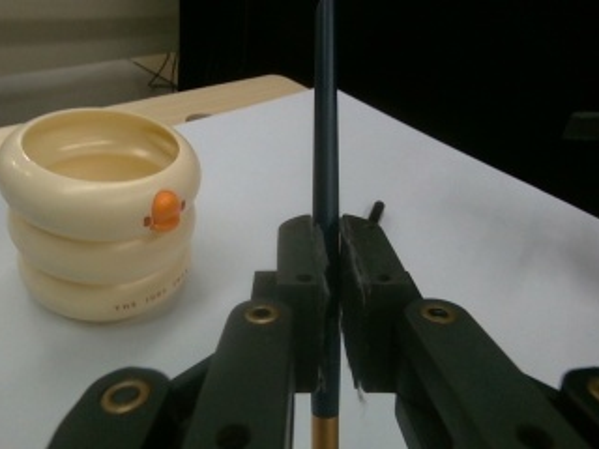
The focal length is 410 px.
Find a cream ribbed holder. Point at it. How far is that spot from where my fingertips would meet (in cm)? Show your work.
Where the fingertips would meet: at (322, 251), depth ~ 11.4 cm
Cream ribbed holder: at (96, 169), depth ~ 25.4 cm
Forward = object depth - fingertip depth = 25.4 - 11.4 = 14.0 cm
Right of the fingertips ~ -13.0 cm
Down from the fingertips ~ -4.2 cm
Straight-line distance = sqrt(forward**2 + right**2 + down**2) = sqrt(14.0**2 + (-13.0)**2 + (-4.2)**2) = 19.6 cm
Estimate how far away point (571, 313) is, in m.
0.356
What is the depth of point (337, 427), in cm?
9.3
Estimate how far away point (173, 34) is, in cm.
178.1
